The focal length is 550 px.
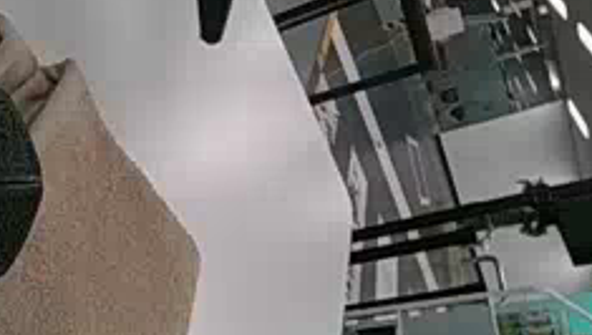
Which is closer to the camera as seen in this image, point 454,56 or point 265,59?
point 265,59

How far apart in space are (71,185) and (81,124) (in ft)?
0.094

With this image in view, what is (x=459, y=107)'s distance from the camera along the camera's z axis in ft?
35.284

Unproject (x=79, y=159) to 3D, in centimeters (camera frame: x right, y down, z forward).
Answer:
(-10.1, -0.4, 24.4)

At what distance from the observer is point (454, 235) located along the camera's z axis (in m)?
2.416

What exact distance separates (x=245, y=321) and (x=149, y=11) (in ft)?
0.877

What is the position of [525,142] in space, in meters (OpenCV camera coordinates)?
(3.960, -0.435, 10.184)

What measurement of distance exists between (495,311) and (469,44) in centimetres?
886.1

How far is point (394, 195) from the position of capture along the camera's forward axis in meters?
6.208

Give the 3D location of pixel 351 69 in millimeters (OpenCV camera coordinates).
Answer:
(512, -952, 5450)

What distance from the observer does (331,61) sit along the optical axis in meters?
4.743

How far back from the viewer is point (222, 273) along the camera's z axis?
43.6 centimetres

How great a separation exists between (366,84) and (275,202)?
139.1cm

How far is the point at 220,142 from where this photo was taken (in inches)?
19.48

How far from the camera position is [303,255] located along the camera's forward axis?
62.4 cm

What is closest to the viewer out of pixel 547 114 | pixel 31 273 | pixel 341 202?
pixel 31 273

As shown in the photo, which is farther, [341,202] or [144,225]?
[341,202]

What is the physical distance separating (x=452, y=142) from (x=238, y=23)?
10692 mm

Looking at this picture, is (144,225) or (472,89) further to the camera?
(472,89)

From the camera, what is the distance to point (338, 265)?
2.424 feet

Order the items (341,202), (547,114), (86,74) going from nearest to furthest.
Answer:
(86,74), (341,202), (547,114)

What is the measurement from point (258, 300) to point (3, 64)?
325 mm

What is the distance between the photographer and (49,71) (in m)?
0.244
